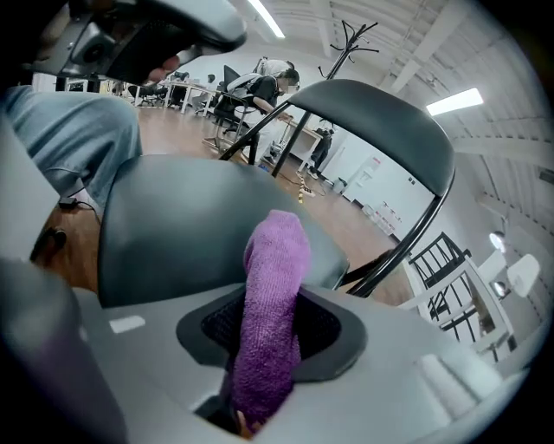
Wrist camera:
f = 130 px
How far away from the viewer does the surface at 160,190 sit?
Options: 0.15 metres | 0.04 metres | 0.07 metres
=> 0.15 metres
How far back from the lens is the surface at 333,212?
Options: 1.65 metres | 0.90 metres
=> 1.65 metres
Camera-to-surface at 348,115 range?
Options: 0.34 metres | 0.51 metres | 0.23 metres
=> 0.23 metres
Who is nearer to the camera, the surface at 350,252 or the surface at 305,174?
Options: the surface at 350,252 | the surface at 305,174
=> the surface at 350,252
Answer this for the image: the surface at 390,185 closer to the camera than the surface at 338,208?
Options: Yes | No
=> No
